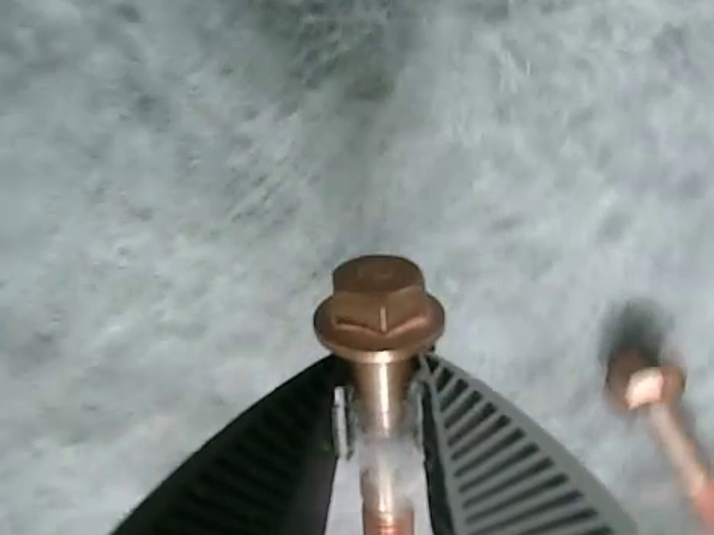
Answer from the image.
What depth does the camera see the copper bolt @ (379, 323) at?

About 11 cm

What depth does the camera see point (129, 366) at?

About 18 cm

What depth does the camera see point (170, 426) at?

About 19 cm

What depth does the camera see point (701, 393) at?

About 18 cm

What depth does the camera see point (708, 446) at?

About 19 cm

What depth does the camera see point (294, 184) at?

About 16 cm

